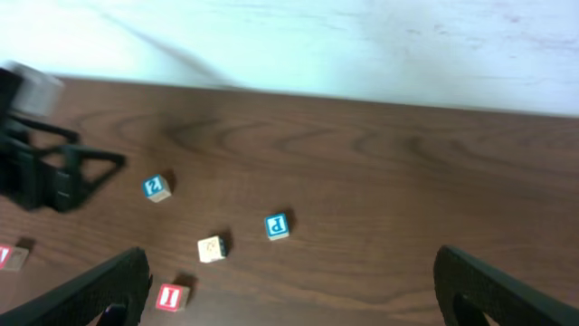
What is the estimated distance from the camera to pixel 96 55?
57.0 cm

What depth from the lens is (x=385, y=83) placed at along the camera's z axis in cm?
52.9

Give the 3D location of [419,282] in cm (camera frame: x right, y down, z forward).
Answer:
(18.9, 17.2, 41.6)

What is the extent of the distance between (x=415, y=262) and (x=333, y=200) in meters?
0.148

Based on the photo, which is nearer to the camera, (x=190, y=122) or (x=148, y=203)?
(x=148, y=203)

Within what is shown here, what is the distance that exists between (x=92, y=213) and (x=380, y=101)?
1.758 feet

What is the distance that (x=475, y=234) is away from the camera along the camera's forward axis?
43.7 cm

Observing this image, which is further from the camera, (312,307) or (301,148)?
(301,148)

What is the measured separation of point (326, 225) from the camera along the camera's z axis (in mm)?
456

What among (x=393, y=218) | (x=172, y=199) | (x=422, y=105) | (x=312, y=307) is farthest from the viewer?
(x=422, y=105)

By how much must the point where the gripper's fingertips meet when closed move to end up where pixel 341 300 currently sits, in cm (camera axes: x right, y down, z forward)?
(7.7, 16.1, 31.8)

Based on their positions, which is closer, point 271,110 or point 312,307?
point 312,307

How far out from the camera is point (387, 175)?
1.583 ft

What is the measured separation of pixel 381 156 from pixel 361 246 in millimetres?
156

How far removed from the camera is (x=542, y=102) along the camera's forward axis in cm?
51.4

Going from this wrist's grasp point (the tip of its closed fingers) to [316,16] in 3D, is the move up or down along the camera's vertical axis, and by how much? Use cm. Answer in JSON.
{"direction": "up", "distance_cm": 24.8}

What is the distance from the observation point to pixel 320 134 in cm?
52.0

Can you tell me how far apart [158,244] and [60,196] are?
0.205 m

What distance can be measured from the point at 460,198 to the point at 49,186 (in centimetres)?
53.5

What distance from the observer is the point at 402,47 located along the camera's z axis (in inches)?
18.00

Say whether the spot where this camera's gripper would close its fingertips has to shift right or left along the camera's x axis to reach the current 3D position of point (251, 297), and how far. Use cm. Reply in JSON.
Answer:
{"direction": "left", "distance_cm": 5.0}

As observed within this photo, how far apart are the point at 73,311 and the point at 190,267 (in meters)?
0.411

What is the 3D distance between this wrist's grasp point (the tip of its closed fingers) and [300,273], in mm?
360

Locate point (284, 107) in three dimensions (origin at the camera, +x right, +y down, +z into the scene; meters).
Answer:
(-0.004, -0.101, 0.547)

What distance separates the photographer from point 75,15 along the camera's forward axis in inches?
19.28

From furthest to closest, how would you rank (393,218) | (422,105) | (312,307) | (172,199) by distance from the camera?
(422,105), (172,199), (393,218), (312,307)

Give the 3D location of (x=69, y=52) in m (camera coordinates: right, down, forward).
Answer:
(-0.430, -0.214, 0.574)
